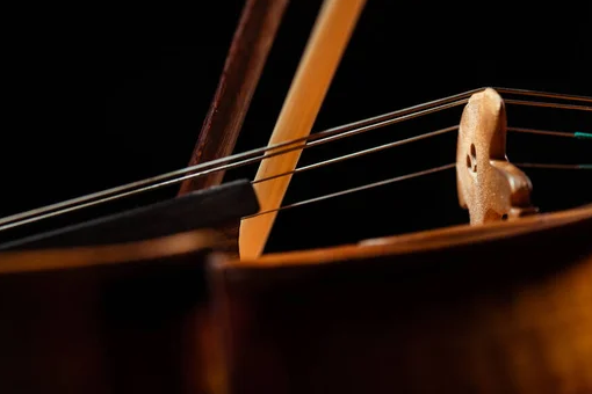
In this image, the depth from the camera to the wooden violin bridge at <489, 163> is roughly 201 millimeters.
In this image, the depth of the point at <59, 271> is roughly 136 millimeters.
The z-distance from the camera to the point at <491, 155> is 200 millimeters.
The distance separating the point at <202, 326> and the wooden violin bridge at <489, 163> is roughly 92 millimeters.
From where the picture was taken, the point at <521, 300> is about 148 millimeters away.
